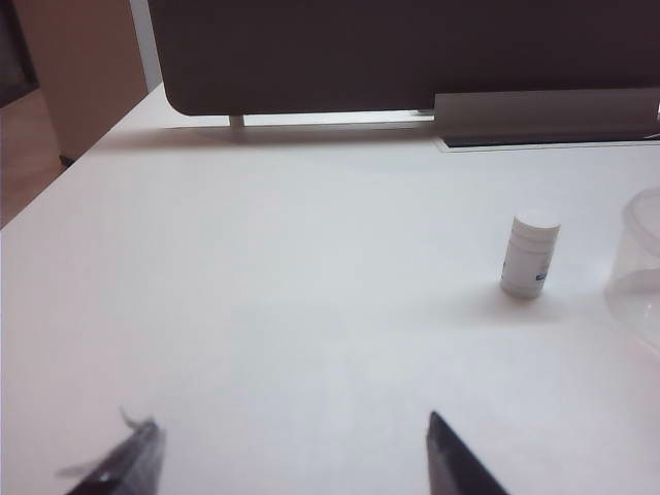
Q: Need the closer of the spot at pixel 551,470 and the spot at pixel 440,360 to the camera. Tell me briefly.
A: The spot at pixel 551,470 is closer to the camera.
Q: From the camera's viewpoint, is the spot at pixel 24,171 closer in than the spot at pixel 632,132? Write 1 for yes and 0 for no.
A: 0
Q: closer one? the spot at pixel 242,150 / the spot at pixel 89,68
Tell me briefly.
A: Pretty sure it's the spot at pixel 242,150.
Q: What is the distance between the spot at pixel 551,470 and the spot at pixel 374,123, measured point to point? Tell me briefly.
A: Roughly 63.0cm in a straight line.
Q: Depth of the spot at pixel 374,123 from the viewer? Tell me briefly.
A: Roughly 78.2cm from the viewpoint.
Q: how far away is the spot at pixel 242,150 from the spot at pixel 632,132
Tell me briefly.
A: 59.2cm
